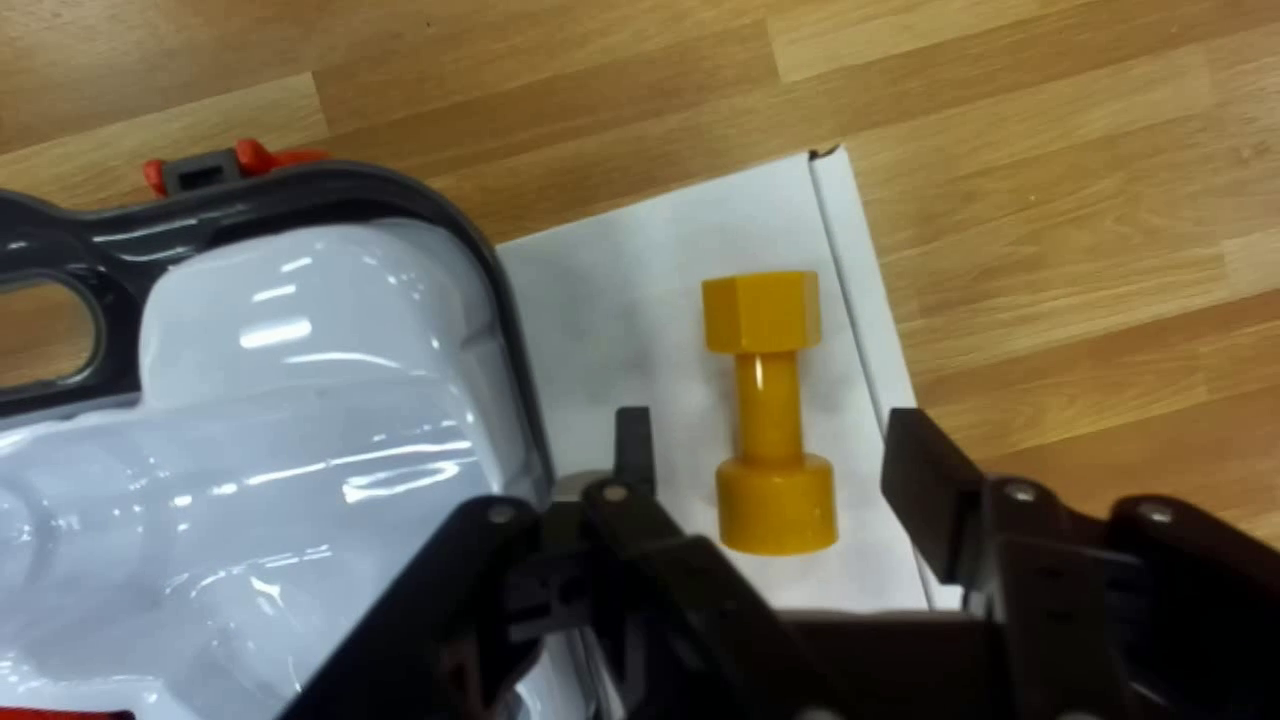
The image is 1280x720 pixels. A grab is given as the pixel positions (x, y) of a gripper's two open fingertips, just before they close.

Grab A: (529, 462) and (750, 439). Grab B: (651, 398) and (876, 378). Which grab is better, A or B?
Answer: B

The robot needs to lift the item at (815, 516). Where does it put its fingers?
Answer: [[692, 412], [844, 408]]

